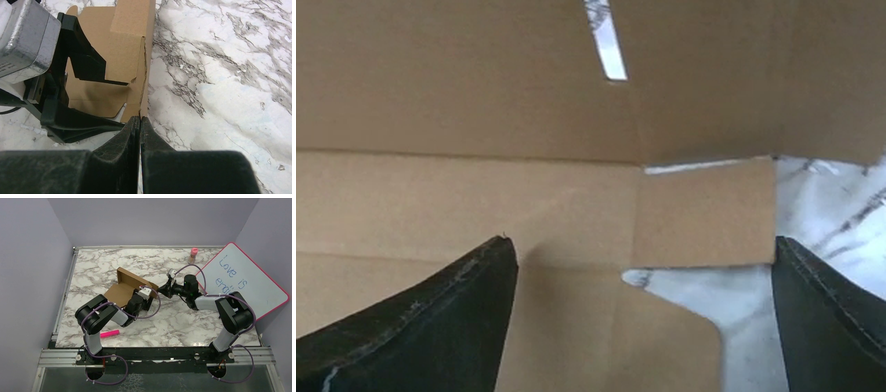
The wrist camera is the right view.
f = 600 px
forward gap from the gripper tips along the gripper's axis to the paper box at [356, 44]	18 millimeters
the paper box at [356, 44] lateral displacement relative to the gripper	left by 57 millimeters
